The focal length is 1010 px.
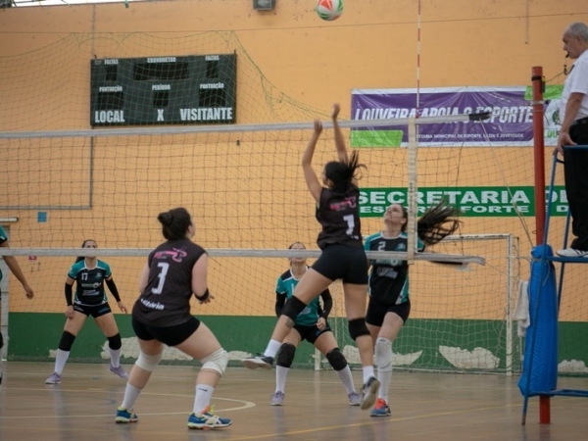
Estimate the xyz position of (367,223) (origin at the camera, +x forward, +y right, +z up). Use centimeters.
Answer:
(1934, 142, -7)

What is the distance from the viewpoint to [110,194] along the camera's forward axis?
20.3 metres

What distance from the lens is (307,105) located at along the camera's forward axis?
19.7 m

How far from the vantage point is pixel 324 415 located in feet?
34.5

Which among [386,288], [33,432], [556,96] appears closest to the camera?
[33,432]

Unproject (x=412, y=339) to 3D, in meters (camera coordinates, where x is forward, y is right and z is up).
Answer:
(19.28, 2.26, -2.28)

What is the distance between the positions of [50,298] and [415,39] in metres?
9.16

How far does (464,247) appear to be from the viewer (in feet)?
61.8

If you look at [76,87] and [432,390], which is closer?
[432,390]

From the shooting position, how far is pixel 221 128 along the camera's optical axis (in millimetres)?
10820

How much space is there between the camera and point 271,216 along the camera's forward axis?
1920 centimetres

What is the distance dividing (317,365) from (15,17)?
965cm

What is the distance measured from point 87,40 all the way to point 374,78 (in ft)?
19.8

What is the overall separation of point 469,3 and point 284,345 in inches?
374

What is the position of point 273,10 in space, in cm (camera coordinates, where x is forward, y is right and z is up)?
(1988, -40, 415)

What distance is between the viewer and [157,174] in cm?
2022

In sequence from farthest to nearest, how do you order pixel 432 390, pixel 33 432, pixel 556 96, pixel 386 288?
1. pixel 556 96
2. pixel 432 390
3. pixel 386 288
4. pixel 33 432

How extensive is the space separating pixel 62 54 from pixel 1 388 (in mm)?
9227

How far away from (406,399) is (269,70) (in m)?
8.99

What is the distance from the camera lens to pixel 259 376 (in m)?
17.6

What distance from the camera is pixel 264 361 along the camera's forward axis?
343 inches

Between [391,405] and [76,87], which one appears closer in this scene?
[391,405]

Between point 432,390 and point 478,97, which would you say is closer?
point 432,390
